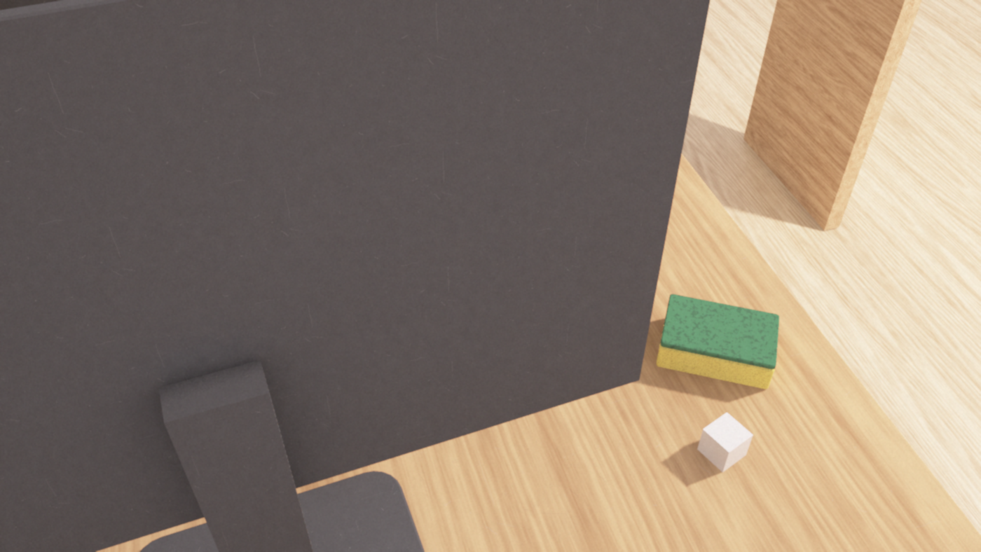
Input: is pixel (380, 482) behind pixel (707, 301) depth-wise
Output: no
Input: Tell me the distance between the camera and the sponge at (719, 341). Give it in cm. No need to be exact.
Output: 83
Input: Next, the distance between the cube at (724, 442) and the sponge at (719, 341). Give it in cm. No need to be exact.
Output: 11
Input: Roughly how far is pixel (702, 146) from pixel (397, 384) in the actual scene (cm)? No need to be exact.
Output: 192
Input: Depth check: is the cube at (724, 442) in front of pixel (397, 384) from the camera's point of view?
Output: no
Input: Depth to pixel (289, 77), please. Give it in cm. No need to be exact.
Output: 39
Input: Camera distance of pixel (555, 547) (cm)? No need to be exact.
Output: 72
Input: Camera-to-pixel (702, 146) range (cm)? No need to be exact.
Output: 233
